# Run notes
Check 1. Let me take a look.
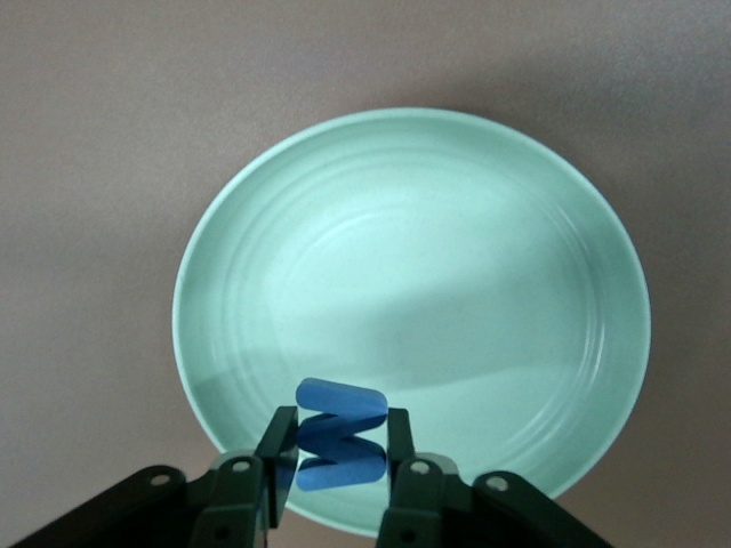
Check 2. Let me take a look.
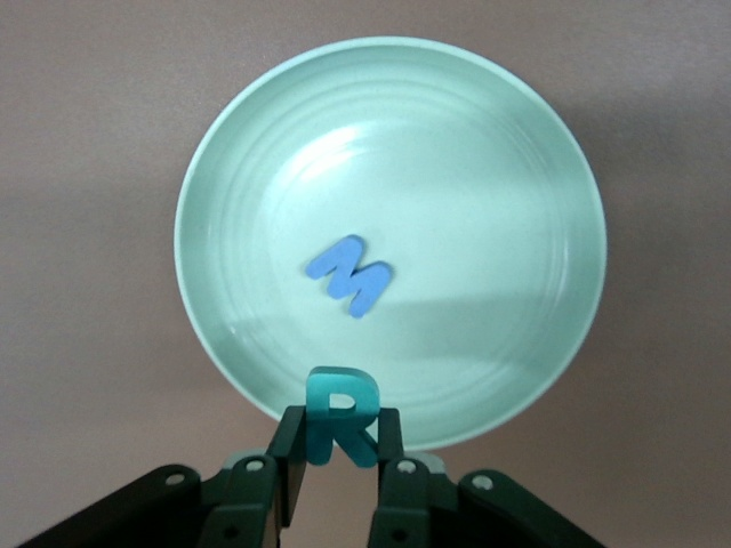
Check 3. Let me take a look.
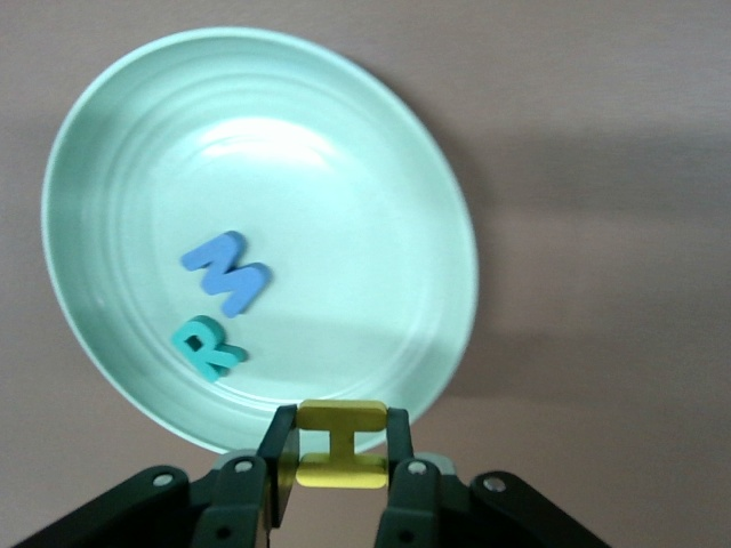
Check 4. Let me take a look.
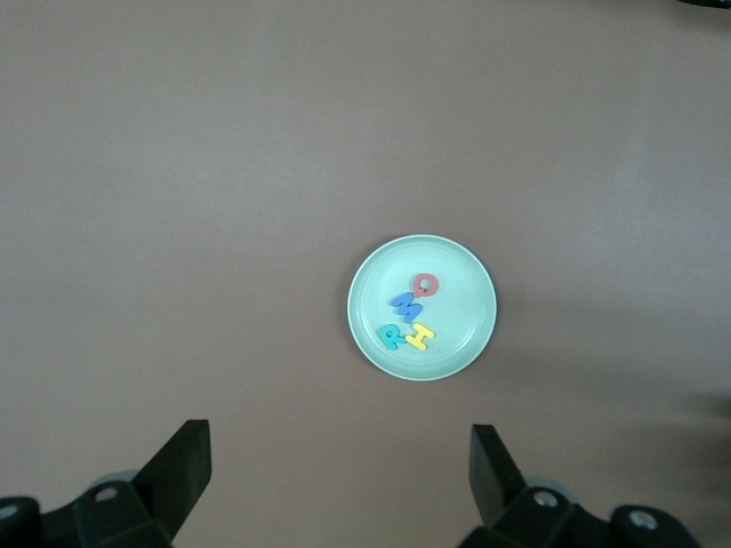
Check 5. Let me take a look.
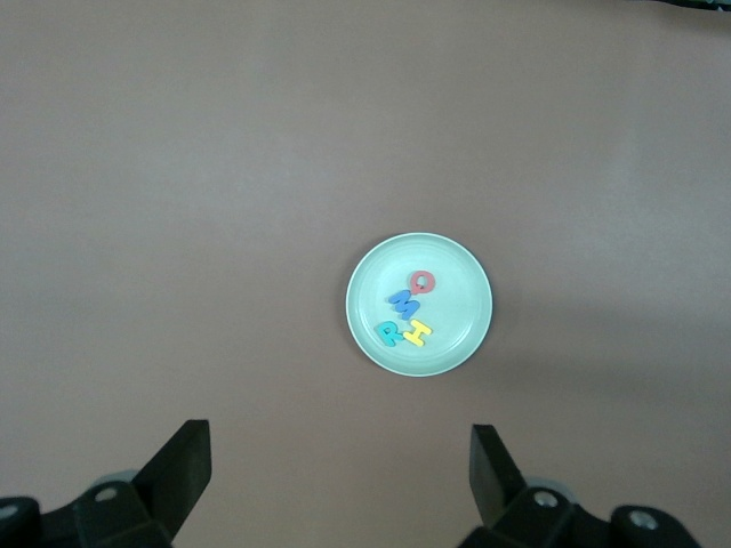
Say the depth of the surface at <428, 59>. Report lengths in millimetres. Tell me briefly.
Approximately 603 millimetres.
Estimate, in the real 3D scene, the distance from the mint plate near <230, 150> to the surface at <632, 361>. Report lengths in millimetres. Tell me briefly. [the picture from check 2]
Best guess: 235 millimetres.
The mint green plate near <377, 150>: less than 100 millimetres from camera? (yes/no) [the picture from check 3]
no
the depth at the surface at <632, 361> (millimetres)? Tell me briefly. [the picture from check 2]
Somewhere near 240 millimetres.
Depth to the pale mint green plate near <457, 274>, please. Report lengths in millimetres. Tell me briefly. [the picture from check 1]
Maybe 199 millimetres.
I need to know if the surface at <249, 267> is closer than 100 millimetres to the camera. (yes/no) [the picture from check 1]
no
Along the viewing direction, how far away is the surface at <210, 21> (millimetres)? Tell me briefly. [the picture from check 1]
Estimated at 179 millimetres.
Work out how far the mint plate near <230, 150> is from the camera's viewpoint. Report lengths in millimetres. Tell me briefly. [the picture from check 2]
204 millimetres from the camera.
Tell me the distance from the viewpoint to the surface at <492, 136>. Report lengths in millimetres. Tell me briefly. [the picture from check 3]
That's 186 millimetres.
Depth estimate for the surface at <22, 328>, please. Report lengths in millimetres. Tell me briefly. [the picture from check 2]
Approximately 264 millimetres.
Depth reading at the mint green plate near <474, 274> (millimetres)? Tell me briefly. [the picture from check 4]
Looks like 599 millimetres.
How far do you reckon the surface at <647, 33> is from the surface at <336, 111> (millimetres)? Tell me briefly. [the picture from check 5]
I get 430 millimetres.
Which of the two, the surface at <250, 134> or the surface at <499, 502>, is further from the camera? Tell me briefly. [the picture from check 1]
The surface at <250, 134> is further.
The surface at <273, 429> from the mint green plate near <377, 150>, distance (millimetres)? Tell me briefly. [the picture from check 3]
I get 116 millimetres.
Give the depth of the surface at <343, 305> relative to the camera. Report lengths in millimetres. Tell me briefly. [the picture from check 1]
I'd say 207 millimetres.
